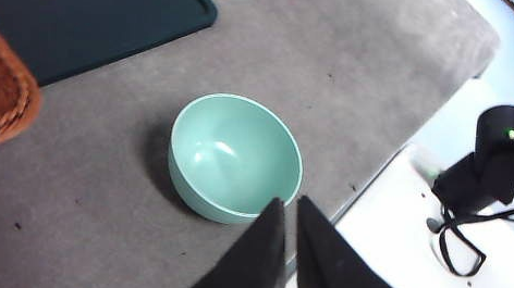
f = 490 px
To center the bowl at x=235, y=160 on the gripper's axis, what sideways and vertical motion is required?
Go 0.054 m to the left and 0.154 m down.

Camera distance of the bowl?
About 0.470 m.

